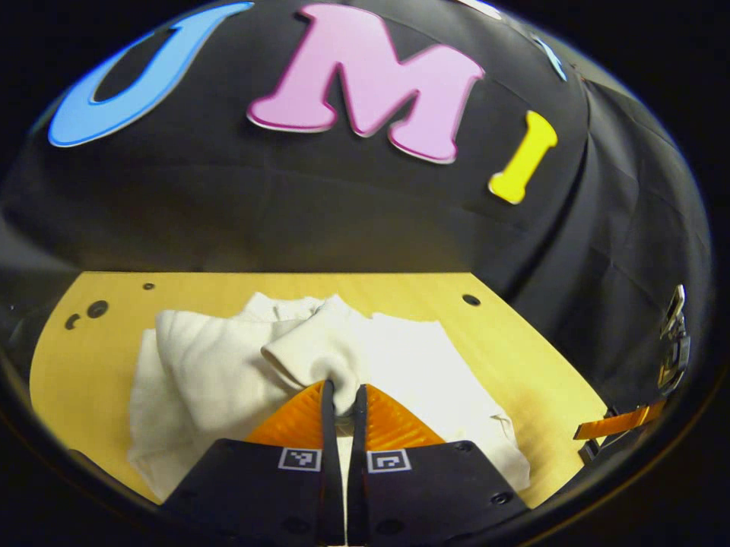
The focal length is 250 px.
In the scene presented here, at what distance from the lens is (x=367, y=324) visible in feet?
1.346

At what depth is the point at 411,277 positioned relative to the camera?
2.033ft

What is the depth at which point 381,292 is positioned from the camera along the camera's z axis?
0.533 m

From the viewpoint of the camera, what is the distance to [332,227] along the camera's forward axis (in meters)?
0.432

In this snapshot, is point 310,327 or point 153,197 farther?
point 153,197

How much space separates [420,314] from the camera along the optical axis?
0.488m

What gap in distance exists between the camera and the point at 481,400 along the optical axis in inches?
11.79

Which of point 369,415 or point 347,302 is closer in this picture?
point 369,415

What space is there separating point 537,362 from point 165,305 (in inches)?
30.18

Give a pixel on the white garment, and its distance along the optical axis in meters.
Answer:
[220,373], 0.146 meters

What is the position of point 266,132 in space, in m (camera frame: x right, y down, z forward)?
(-0.129, -0.219, 0.258)

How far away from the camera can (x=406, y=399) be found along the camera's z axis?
0.291 metres

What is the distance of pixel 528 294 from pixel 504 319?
0.335m

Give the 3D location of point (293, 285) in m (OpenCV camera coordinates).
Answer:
(-0.147, 0.027, 0.482)

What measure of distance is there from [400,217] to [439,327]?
25.1 centimetres

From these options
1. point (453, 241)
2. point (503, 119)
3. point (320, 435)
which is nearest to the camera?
point (320, 435)

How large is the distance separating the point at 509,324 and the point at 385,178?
1.561ft

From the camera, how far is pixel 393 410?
10.1 centimetres
